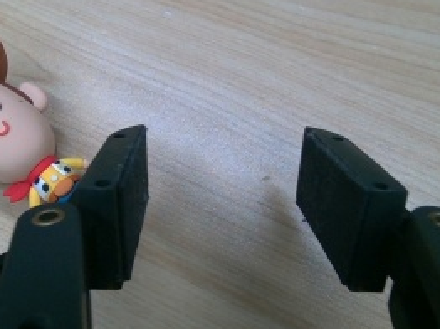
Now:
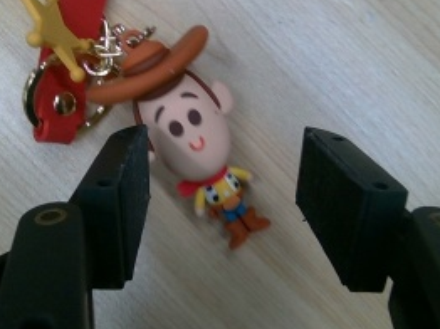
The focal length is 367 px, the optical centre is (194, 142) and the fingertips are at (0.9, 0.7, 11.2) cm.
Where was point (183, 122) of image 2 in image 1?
out of view
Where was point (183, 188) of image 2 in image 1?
[15, 192]
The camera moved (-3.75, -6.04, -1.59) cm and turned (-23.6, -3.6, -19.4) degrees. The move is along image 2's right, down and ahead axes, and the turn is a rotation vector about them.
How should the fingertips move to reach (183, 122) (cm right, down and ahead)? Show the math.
In image 1: out of view, so can't triangulate
Depth ≈ 10.5 cm
Right of the camera = (x − centre x) × depth ÷ focal length = (183 − 194) × 10.5 ÷ 367 = -0.3 cm
Down from the camera = (y − centre y) × depth ÷ focal length = (122 − 142) × 10.5 ÷ 367 = -0.6 cm
Offset = (right, down, depth) − fingertips = (-0.3, -0.6, 10.5) − (0.9, 0.7, 11.2) = (-1.2, -1.3, -0.7) cm
Between the fingers? maybe
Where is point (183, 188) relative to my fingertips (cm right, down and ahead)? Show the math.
In image 1: (15, 192)
Lens distortion: small
Without the rotation = (15, 192) rotated by (23.6, 3.6, 19.4) degrees = (52, -21)
Parallax in y = -21 − 188 = -209 px
Pixels from centre = -21 − 142 = -163 px
Depth = (focal length × move down − pixels from centre × move ahead) ÷ parallax = (367 × (-6.04) − (-163) × (-1.59)) ÷ (-209) = (-2216.68 − 259.17) ÷ (-209) = -2475.85 ÷ (-209) = 11.8 cm
Right of the camera = (x − centre x) × depth ÷ focal length = (183 − 194) × 11.8 ÷ 367 = -0.4 cm
Down from the camera = (y − centre y) × depth ÷ focal length = (188 − 142) × 11.8 ÷ 367 = 1.5 cm
Offset = (right, down, depth) − fingertips = (-0.4, 1.5, 11.8) − (0.9, 0.7, 11.2) = (-1.3, 0.8, 0.6) cm
Between the fingers? maybe
